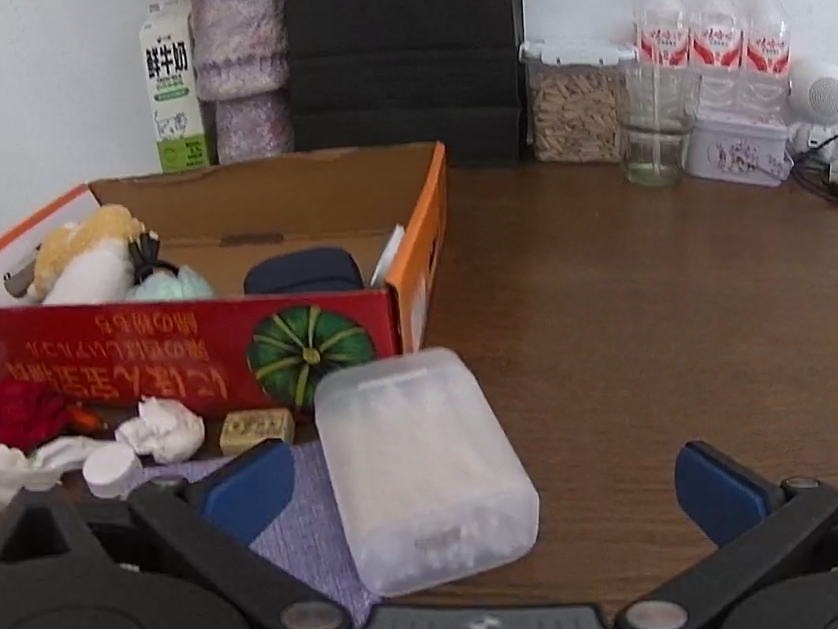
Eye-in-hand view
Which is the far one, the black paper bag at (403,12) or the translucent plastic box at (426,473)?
Farther: the black paper bag

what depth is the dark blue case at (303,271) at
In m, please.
I'd say 0.345 m.

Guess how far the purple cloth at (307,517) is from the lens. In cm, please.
20.4 cm or so.

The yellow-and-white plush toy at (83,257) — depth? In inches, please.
Roughly 11.8 in.

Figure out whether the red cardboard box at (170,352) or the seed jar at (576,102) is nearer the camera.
Pretty sure it's the red cardboard box.

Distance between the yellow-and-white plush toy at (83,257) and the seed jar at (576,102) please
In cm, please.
Somewhere around 47.3 cm.

